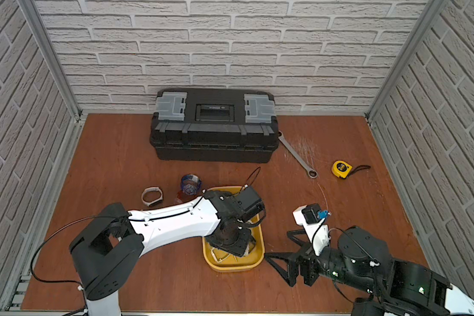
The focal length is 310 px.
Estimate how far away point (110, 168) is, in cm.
106.1
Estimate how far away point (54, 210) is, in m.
0.969
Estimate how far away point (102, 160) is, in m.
1.083
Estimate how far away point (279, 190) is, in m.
1.020
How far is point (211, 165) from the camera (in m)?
1.077
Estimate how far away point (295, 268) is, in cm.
58.5
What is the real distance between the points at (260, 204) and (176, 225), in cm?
23.6
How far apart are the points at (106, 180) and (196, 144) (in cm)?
32.6
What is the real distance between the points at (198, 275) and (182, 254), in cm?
7.4
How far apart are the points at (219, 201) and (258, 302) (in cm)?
36.4
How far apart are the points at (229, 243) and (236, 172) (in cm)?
35.9
